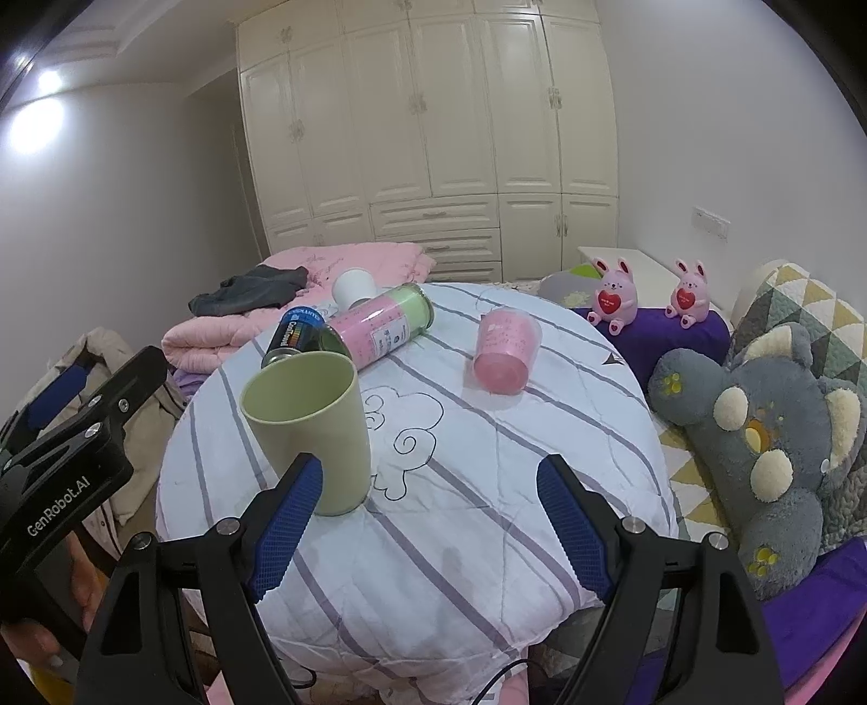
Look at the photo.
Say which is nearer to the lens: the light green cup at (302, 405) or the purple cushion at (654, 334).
Should be the light green cup.
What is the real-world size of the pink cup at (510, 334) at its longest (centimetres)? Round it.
Best guess, 9 centimetres.
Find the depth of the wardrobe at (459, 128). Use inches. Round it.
It's about 62 inches away.
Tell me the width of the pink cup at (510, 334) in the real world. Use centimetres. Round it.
About 6 centimetres.
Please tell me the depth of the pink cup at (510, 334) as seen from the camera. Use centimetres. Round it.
Around 31 centimetres.
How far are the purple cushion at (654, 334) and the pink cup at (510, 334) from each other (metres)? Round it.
0.57 metres or so.
